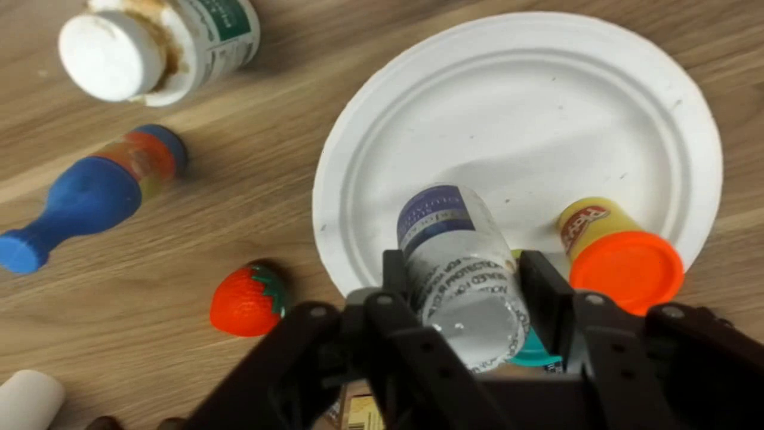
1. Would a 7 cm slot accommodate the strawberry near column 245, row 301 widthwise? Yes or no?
Yes.
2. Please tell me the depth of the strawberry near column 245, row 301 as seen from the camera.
Relative to the camera, the strawberry near column 245, row 301 sits at a depth of 26.4 cm.
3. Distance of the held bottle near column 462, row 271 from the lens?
From the viewpoint of this photo, the held bottle near column 462, row 271 is 14.5 cm away.
